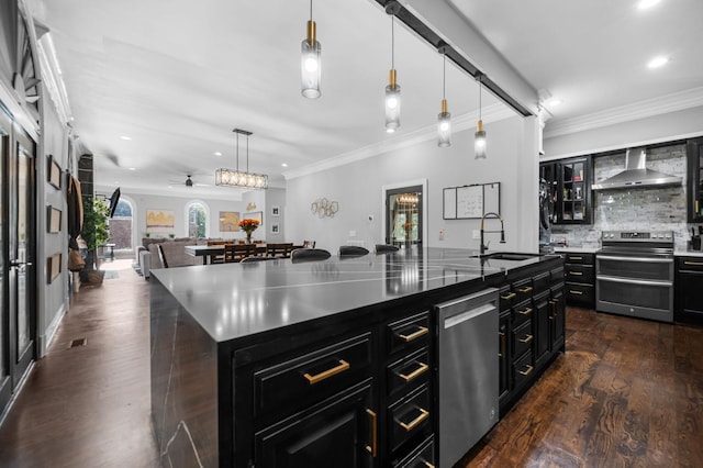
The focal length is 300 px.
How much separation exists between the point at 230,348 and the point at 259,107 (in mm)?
3901

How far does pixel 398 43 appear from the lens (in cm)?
263

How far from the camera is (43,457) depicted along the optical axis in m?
1.50

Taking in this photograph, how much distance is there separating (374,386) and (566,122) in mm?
5208

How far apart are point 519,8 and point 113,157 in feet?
25.8

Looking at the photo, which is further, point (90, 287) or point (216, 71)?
point (90, 287)

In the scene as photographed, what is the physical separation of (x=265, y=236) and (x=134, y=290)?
4590mm

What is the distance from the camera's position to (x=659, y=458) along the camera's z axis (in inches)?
58.9

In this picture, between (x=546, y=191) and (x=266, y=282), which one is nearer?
(x=266, y=282)

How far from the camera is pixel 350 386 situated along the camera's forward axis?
0.92 m

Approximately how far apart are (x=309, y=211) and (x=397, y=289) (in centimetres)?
634

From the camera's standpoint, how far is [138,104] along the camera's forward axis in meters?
3.88

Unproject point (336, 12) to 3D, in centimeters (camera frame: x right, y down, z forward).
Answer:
(-11, -164, 224)

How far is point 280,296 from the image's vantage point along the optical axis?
1095 mm

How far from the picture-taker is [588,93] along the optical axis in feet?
11.9

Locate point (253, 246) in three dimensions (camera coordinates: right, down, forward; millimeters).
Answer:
(-1503, 193, 4637)

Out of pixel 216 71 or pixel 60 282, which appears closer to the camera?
pixel 216 71

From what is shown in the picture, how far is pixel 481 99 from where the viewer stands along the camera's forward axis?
3775 mm

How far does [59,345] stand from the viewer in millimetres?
2912

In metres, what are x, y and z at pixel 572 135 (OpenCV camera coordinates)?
(3.34, -1.48, 4.57)

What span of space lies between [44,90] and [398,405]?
3.92 meters

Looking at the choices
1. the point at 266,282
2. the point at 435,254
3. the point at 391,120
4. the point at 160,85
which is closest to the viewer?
the point at 266,282

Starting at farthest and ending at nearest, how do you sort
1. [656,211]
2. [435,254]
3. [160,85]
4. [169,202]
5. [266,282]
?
1. [169,202]
2. [656,211]
3. [160,85]
4. [435,254]
5. [266,282]
